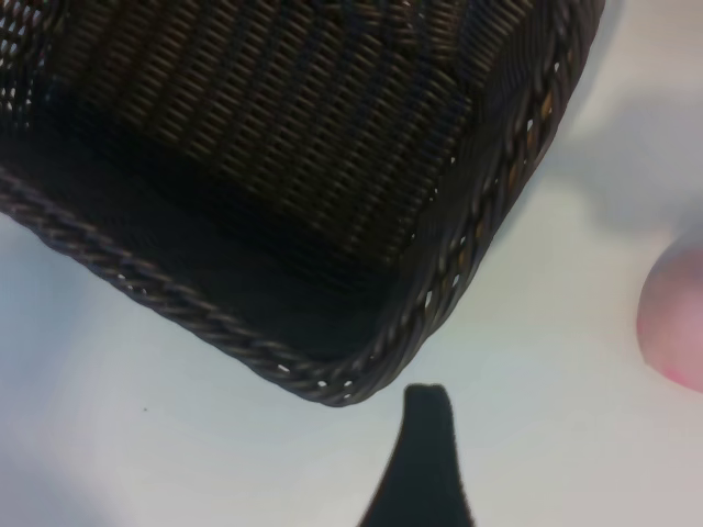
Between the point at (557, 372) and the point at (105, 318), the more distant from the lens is the point at (105, 318).
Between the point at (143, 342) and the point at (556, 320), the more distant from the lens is the point at (143, 342).
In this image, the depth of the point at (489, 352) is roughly 0.307m.
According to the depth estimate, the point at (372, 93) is 0.317m from the camera.
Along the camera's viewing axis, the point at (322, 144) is 0.318m out.
